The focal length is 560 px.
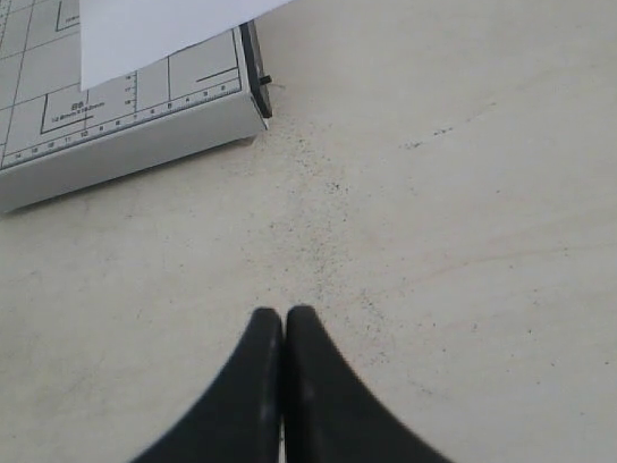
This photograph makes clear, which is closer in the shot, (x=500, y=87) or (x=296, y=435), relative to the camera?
(x=296, y=435)

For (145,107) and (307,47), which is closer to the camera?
(145,107)

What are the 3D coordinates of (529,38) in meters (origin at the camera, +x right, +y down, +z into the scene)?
(0.115, -0.101, 0.293)

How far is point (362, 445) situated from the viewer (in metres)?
0.071

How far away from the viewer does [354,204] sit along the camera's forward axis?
0.273 metres

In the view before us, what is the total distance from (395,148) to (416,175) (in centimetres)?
2.0

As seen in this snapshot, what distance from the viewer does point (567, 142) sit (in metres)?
0.258

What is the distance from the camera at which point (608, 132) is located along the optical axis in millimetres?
256

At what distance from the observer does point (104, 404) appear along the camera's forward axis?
0.842 feet

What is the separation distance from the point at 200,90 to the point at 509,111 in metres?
0.156

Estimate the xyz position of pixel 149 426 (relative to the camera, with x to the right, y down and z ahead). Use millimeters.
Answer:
(-69, 84, 246)

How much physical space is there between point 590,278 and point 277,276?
0.130 meters

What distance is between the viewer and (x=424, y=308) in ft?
0.783

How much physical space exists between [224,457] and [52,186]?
0.935ft

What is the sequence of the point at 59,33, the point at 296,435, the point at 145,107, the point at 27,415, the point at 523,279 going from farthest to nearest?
1. the point at 59,33
2. the point at 145,107
3. the point at 27,415
4. the point at 523,279
5. the point at 296,435

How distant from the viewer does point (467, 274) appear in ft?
0.790

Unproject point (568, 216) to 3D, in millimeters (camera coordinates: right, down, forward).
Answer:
(109, -7, 242)

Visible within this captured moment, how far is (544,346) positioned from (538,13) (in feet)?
0.598

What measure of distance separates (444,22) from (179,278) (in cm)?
20.4

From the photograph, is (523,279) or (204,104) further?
(204,104)

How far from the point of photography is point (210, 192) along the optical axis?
30.1 centimetres

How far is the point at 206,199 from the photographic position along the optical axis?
299 millimetres

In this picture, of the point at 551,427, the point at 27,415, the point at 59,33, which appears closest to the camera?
the point at 551,427
